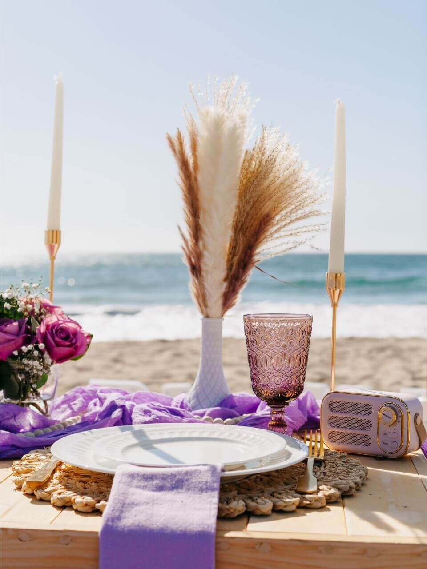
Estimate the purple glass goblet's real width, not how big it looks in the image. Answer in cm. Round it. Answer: 7 centimeters
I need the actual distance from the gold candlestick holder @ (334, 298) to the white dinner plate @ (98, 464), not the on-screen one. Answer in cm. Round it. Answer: 42 centimeters
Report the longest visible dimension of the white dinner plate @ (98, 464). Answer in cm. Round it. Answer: 28 centimeters
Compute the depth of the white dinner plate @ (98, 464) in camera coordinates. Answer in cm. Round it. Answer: 96 centimeters
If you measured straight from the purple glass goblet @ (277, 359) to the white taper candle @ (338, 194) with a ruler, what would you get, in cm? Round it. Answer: 26 centimeters
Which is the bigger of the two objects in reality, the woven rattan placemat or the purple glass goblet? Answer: the woven rattan placemat
